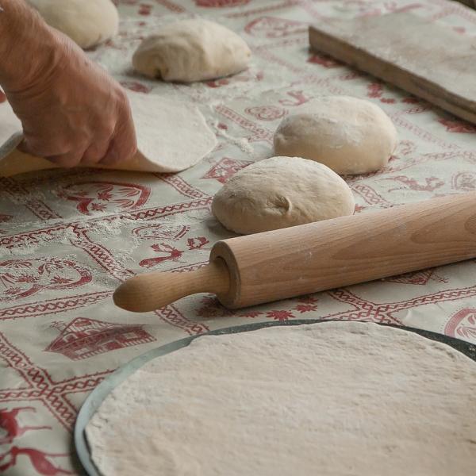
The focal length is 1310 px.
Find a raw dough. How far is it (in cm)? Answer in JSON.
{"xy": [282, 195], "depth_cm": 111.0}
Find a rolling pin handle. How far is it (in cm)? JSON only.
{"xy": [170, 286], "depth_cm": 97.4}
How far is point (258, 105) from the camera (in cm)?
143.0
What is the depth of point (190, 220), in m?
1.167
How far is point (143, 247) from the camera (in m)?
1.116
